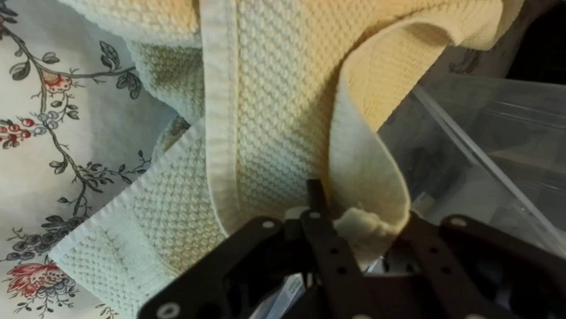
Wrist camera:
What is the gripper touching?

It appears to be gripping a cream-coloured textured cloth.

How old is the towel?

I can't tell the towel's age from a photo.

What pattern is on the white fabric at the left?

Flowers and leafy vines

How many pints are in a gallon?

8 pints

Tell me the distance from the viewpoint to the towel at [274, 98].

about 5.3 in

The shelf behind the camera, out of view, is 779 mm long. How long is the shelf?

779 mm

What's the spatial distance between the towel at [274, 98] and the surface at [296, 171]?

about 1.6 in

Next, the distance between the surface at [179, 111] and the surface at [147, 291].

about 4.0 in

